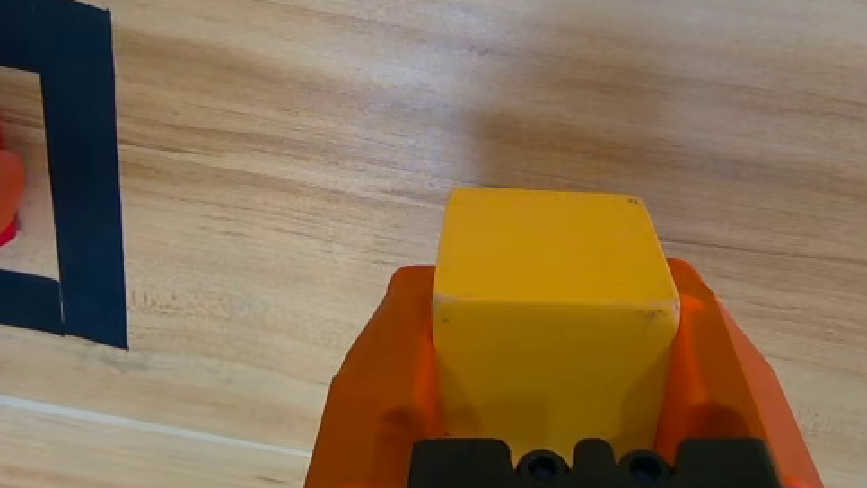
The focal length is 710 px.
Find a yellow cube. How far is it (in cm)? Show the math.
Position in the image: (555, 293)
Edges: (432, 319), (676, 330)
Size in the image = sqrt((676 - 432)^2 + (330 - 319)^2) = 244 px
Physical size ≈ 3.9 cm
Depth = focal length * physical size / size in the image = 710 * 3.9 / 244 = 11.3 cm
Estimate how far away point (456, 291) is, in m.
0.11
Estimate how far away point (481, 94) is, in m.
0.18
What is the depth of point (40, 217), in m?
0.20
